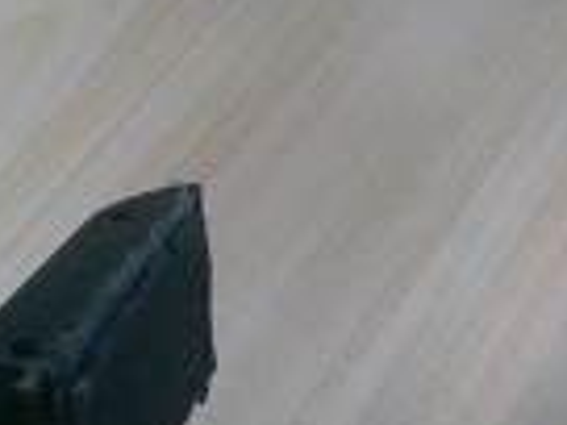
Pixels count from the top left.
1. What's the distance from my viewpoint to the spot at <289, 347>? Use meters. Leave out the unit.
0.146
2. Which of the spot at <385, 27> and the spot at <102, 322> is at the front, depth-wise?
spot at <102, 322>
3. Is the spot at <514, 314> or is the spot at <448, 93> the farther one from the camera?
spot at <448, 93>
4. how far between the spot at <527, 331> and the spot at <152, 172>
Use meters. Leave out the unit.
0.071
5. How far away from the viewer does the spot at <527, 331> sit? Use meters. Leave out the unit.
0.144
6. For the log: distance between the spot at <448, 93> and the spot at <385, 27>? Use meters. Leave out the unit.
0.020
7. how far away is the spot at <152, 172> from the camera in this shot
Use meters. Leave out the unit.
0.165
